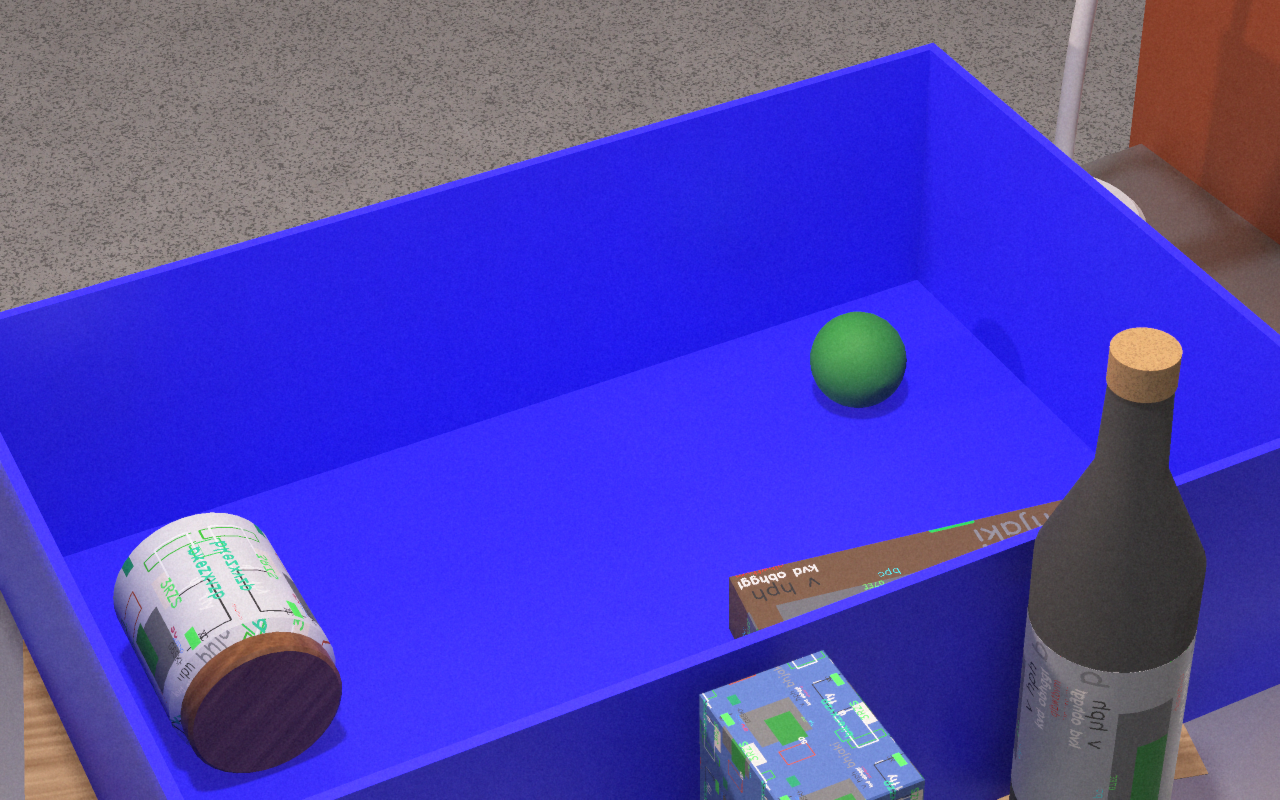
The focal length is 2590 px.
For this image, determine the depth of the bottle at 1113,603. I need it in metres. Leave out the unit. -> 1.12
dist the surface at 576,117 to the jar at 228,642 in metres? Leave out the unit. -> 1.77
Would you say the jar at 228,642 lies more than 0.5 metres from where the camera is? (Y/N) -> Y.
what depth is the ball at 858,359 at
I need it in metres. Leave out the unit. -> 1.49
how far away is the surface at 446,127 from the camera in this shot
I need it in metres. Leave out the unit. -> 2.97
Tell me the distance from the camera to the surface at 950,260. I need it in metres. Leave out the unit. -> 1.59
